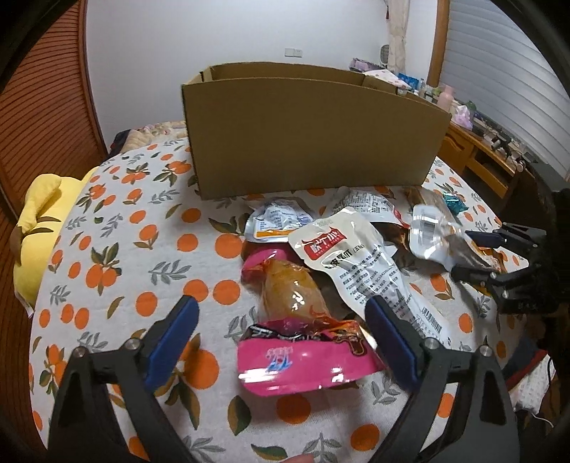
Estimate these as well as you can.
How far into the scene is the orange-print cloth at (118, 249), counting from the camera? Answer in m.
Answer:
0.165
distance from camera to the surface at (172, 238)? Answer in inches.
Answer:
7.0
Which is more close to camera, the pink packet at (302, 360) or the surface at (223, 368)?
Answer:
pink packet at (302, 360)
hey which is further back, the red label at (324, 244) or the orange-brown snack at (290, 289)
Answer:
red label
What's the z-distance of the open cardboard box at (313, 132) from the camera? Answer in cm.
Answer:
18.1
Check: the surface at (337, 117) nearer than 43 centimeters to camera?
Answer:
yes
